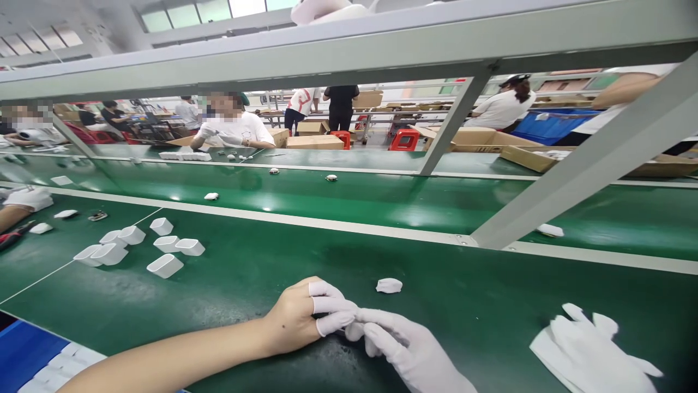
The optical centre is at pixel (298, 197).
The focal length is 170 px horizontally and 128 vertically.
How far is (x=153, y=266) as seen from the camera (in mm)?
325

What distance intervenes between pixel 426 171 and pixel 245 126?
1.095m

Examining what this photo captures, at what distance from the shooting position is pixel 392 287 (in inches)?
11.69

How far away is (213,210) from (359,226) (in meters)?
0.440

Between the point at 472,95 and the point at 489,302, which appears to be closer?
the point at 489,302

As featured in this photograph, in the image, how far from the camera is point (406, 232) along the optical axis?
0.432m

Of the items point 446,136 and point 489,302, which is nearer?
point 489,302

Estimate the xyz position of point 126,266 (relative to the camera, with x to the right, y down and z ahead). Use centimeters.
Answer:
(-37.3, 19.7, 37.5)

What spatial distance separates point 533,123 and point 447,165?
301.1 centimetres

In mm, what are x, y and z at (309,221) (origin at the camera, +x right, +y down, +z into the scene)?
(32, 86, 474)

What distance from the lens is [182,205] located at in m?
0.581

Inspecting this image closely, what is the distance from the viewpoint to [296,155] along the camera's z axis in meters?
1.014

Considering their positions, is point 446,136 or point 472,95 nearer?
point 472,95

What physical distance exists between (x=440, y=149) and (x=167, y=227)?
0.927 m

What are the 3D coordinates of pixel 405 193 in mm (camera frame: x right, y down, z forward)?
(381, -18, 616)

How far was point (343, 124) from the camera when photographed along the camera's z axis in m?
2.846

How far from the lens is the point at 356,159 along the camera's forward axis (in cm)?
89.9

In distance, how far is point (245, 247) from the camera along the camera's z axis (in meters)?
0.405

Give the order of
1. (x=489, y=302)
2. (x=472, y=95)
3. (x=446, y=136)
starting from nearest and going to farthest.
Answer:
1. (x=489, y=302)
2. (x=472, y=95)
3. (x=446, y=136)

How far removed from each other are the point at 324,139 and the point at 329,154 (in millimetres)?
702

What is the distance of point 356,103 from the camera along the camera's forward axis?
2673 mm

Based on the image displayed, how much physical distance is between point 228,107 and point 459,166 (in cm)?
125.0

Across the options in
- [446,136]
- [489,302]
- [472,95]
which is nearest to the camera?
[489,302]
